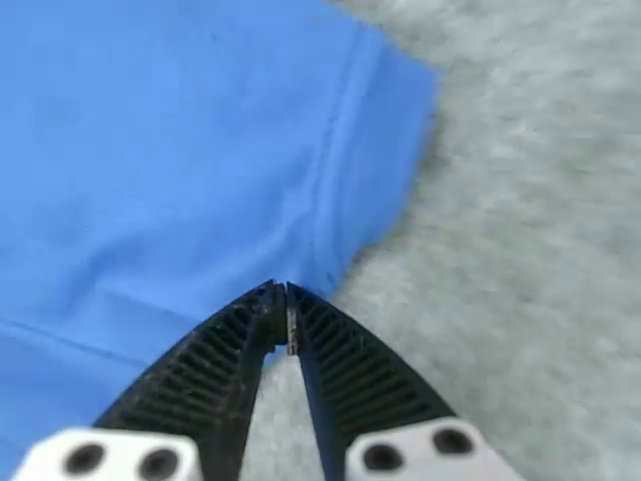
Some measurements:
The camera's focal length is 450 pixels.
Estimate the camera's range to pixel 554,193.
Roughly 146 mm.

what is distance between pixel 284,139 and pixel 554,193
It comes to 87 mm.

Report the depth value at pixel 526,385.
Roughly 175 mm.

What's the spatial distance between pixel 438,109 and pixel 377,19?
Around 31 mm, point to point.

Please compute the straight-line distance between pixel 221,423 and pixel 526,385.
About 136 mm.

